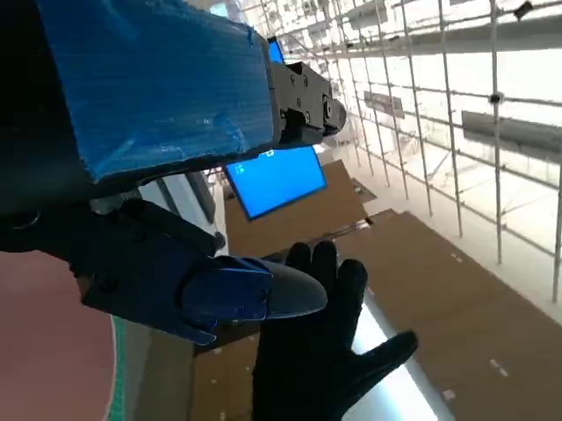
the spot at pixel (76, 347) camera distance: 0.283 metres
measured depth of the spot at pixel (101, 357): 0.284 metres
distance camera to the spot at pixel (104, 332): 0.293 metres
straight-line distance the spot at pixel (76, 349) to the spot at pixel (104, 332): 0.023 metres
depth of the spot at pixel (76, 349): 0.282 metres
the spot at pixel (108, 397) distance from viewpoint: 0.266 metres
